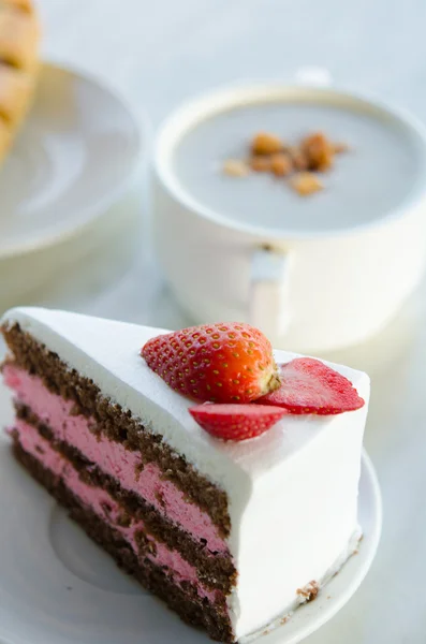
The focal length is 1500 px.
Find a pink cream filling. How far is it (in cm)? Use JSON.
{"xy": [113, 457], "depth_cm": 42.5}
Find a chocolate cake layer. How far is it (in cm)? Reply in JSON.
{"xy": [144, 512], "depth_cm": 42.0}
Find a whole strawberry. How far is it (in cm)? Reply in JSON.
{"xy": [215, 362], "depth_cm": 37.9}
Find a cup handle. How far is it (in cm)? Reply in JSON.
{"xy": [269, 291], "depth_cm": 44.6}
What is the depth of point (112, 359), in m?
0.41
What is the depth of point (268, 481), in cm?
37.1
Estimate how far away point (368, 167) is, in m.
0.49
